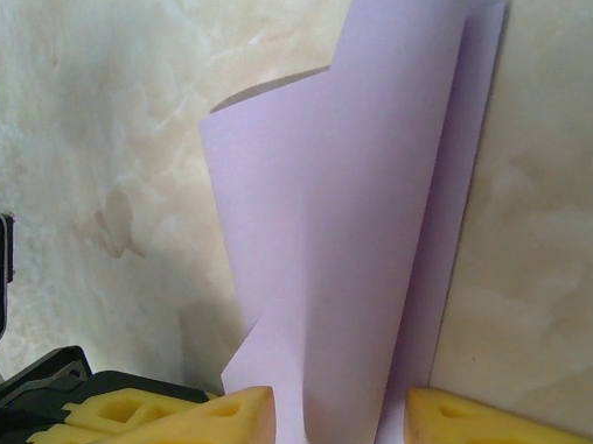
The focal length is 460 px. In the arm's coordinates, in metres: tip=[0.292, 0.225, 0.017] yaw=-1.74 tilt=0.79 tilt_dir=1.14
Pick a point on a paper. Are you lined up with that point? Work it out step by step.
Paper: pixel (341, 220)
Going straight down, the gripper lands at: (351, 405)
Offset right in the picture ≈ -0.003 m
Offset up in the picture ≈ 0.039 m
Picture right, in the arm's axes = (cos(yaw), sin(yaw)) = (cos(-1.74), sin(-1.74)) = (-0.168, -0.986)
Picture up, in the arm's axes = (-sin(yaw), cos(yaw)) = (0.986, -0.168)
Move = offset right × picture right + offset up × picture up = -0.003 × (-0.168, -0.986) + 0.039 × (0.986, -0.168) = (0.039, -0.004) m
New position = tip + move = (0.292, 0.225) + (0.039, -0.004) = (0.331, 0.221) m
Length of the move = √(0.039² + (-0.004)²) = 0.039 m
Lined up (within 0.02 m)? 0.039 ≥ 0.02, so no
